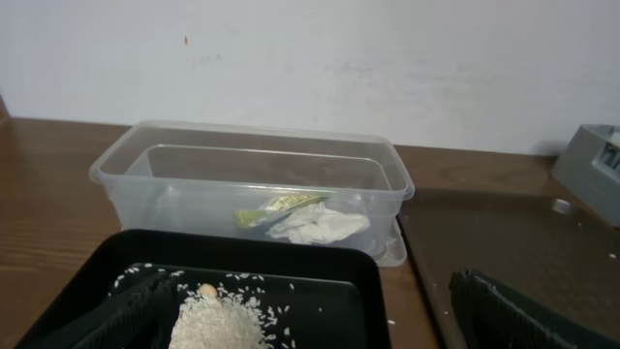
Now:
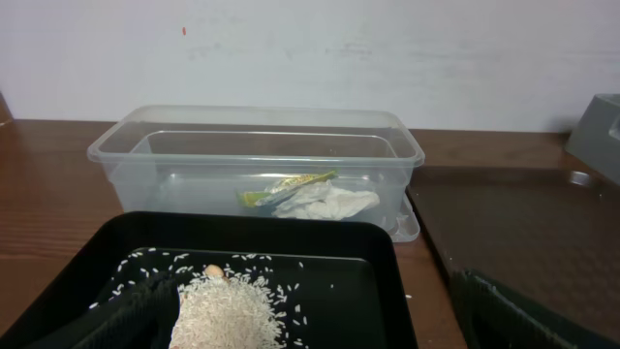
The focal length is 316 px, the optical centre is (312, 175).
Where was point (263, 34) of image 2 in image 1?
[265, 48]
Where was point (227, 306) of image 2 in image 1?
[220, 329]
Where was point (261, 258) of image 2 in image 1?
[253, 278]
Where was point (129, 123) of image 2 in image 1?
[129, 140]
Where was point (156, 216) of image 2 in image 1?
[153, 235]
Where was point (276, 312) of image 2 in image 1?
[266, 335]
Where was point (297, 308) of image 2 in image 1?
[287, 331]
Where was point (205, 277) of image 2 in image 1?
[199, 296]
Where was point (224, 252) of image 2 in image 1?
[218, 271]
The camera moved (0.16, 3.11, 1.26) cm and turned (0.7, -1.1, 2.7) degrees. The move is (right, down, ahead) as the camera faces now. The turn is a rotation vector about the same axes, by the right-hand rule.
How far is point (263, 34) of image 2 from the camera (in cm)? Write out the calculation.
Same point in image 1: (265, 48)
Lens distortion: small
Corrected for the turn = (265, 48) rotated by (-0.7, 1.1, -2.7) degrees = (266, 55)
Parallax in y = 55 - 34 = 21 px
Pixels from centre = 55 - 175 = -120 px
Depth = (focal length × move down - pixels from centre × move ahead) / parallax = (316 × 3.11 - (-120) × 1.26) / 21 = (982.76 - (-151.2)) / 21 = 1133.96 / 21 = 54.0 cm
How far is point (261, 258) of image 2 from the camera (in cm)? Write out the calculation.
Same point in image 1: (253, 278)
Lens distortion: small
Corrected for the turn = (253, 278) rotated by (-0.7, 1.1, -2.7) degrees = (264, 284)
Parallax in y = 284 - 258 = 26 px
Pixels from centre = 284 - 175 = 109 px
Depth = (focal length × move down - pixels from centre × move ahead) / parallax = (316 × 3.11 - 109 × 1.26) / 26 = (982.76 - 137.34) / 26 = 845.42 / 26 = 32.5 cm
